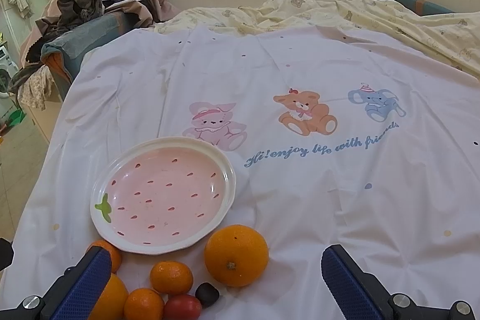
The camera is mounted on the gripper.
### In this photo, which way should my eyes move to go from the large orange near (235,251) to the big orange near (106,313), left or right?
A. left
B. right
A. left

### When handing tools across in bottom-to-top image order, which of the large orange near (235,251) or the big orange near (106,313) passes over last?
A. the big orange
B. the large orange
B. the large orange

### Turn the image a quarter turn anticlockwise: which of the large orange near (235,251) or the big orange near (106,313) is then nearer the right-hand edge?
A. the large orange
B. the big orange
B. the big orange

### Which way would a fan aimed from the large orange near (235,251) at the big orange near (106,313) push the air, right or left as seen by the camera?
A. right
B. left
B. left

